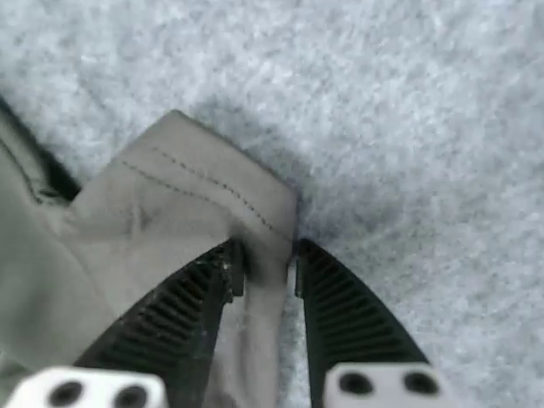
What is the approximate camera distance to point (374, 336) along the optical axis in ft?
0.293

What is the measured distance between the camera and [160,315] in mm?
94

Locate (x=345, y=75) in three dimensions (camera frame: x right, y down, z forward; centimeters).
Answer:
(1.7, -3.0, 9.1)

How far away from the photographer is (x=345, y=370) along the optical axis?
7.8 cm

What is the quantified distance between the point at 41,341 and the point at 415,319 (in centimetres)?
12.9

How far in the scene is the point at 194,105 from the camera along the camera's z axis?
96 millimetres

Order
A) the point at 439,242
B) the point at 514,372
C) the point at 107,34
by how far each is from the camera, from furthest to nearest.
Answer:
the point at 514,372 > the point at 439,242 > the point at 107,34

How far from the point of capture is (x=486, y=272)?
0.398ft

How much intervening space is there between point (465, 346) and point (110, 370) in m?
0.117

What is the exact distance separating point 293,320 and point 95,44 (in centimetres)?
10.1

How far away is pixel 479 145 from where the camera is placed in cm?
9.9

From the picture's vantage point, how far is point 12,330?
0.136 m

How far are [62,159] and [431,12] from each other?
9.7 cm

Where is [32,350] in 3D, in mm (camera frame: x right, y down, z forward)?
(-85, 52, 140)

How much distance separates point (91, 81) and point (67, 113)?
0.012 meters

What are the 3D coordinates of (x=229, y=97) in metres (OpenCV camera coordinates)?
(-0.010, -0.026, 0.095)

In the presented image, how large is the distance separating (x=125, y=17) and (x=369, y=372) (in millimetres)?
90

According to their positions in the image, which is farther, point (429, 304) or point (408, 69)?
point (429, 304)

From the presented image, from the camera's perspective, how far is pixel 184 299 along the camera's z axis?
100 mm

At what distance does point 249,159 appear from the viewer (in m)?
0.103

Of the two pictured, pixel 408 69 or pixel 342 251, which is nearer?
pixel 408 69

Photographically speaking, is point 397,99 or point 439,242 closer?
point 397,99

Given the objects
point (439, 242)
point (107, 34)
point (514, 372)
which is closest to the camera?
point (107, 34)
